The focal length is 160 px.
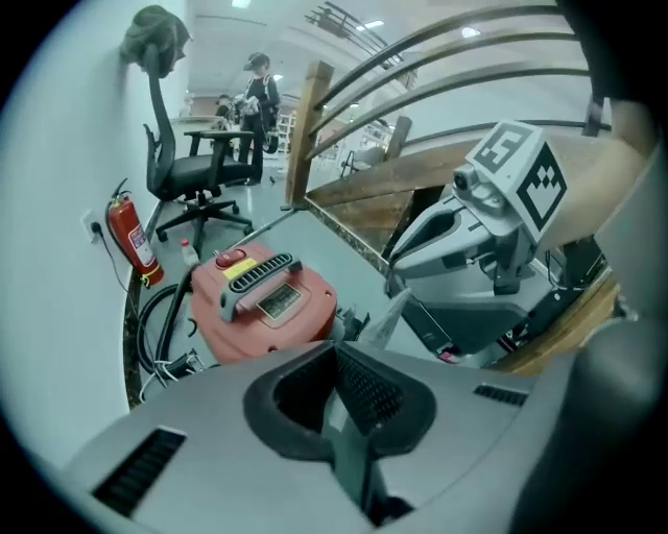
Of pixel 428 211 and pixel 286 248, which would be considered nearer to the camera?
pixel 428 211

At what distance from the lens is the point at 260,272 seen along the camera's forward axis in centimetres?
20.8

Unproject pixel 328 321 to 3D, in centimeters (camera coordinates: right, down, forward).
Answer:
(-0.9, 8.4, 23.2)

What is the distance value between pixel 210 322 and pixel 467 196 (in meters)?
0.360

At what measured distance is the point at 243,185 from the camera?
5.604 ft

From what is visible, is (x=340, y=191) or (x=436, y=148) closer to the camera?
(x=436, y=148)

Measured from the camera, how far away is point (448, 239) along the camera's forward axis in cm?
13.0

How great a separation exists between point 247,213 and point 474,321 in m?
1.670

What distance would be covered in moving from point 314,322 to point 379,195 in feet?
3.046

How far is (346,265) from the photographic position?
1057 mm

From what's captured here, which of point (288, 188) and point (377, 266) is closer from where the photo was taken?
point (377, 266)

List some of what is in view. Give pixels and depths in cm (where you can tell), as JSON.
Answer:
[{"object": "red vacuum cleaner", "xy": [261, 304], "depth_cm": 21.9}, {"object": "black hose", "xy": [157, 312]}, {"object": "pale grey flat strip", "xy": [388, 312]}]

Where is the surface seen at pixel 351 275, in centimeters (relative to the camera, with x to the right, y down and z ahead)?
(11.0, 5.9, 99.9)

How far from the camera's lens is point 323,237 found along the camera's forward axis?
1234mm

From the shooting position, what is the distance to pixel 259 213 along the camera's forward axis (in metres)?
1.273

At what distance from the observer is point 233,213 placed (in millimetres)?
1181

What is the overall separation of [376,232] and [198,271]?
38.41 inches

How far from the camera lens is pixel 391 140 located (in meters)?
1.747
